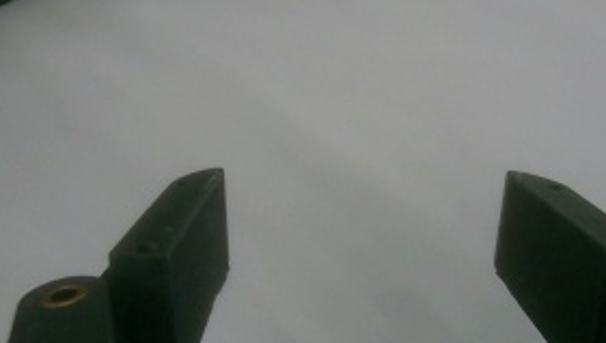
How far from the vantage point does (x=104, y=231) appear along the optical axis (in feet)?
0.758

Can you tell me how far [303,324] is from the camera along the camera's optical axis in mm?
200

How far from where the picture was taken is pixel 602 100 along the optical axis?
0.867 ft

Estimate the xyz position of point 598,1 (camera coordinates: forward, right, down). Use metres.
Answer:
(0.318, 0.207, -0.120)

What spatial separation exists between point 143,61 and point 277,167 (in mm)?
124

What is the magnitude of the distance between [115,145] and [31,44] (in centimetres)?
11.9

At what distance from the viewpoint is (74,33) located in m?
0.322

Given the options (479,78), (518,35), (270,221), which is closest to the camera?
(270,221)

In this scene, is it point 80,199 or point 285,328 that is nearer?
point 285,328

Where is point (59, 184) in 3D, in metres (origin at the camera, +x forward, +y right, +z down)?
(0.249, -0.127, 0.007)

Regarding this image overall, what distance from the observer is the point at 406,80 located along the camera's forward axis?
28.1 cm

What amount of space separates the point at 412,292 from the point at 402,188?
0.055 meters

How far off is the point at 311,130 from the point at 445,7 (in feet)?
0.473

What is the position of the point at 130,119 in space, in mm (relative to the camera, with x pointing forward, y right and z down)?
(274, -99, -30)

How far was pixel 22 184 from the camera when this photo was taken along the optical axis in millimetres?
250

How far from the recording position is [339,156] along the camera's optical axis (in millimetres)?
251

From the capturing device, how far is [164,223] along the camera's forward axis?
0.254 feet

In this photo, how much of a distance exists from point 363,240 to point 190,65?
0.526ft

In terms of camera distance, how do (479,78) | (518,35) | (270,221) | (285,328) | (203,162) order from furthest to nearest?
(518,35), (479,78), (203,162), (270,221), (285,328)

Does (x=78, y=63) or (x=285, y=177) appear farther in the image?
(x=78, y=63)

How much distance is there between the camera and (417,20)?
0.314 m

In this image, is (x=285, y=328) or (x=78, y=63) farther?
(x=78, y=63)

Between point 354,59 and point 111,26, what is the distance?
0.556 ft
